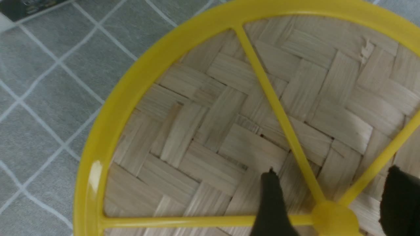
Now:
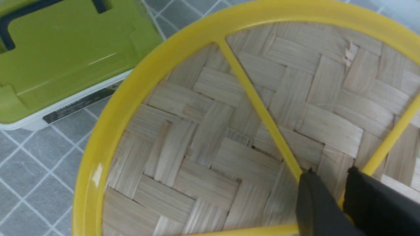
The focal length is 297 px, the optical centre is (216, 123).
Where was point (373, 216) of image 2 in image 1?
on the gripper
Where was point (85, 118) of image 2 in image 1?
[75, 18]
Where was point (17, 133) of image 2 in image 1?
out of view
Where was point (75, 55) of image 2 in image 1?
out of view
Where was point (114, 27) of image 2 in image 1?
out of view
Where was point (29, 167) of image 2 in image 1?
out of view
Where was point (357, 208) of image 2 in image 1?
on the gripper
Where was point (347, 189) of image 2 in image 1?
on the gripper
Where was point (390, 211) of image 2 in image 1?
on the gripper
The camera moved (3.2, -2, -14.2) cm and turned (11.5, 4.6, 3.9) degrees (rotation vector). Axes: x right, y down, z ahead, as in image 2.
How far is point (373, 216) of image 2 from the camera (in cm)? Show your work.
Same point in image 1: it moves with the camera, so can't triangulate
Estimated depth ≈ 9.0 cm
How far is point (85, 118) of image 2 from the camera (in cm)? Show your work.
Same point in image 1: (75, 18)
Lens distortion: small
With the camera's turn undone = (75, 18) rotated by (-11.5, -4.6, -3.9) degrees = (47, 89)
Disparity in x = 47 - 85 = -38 px
Pixels from centre = 47 - 216 = -169 px
Depth = (focal length · move right - pixels from centre · move ahead) / disparity = (297 · 3.2 - (-169) · (-14.2)) / (-38) = (950.4 - 2399.8) / (-38) = -1449.4 / (-38) = 38.1 cm
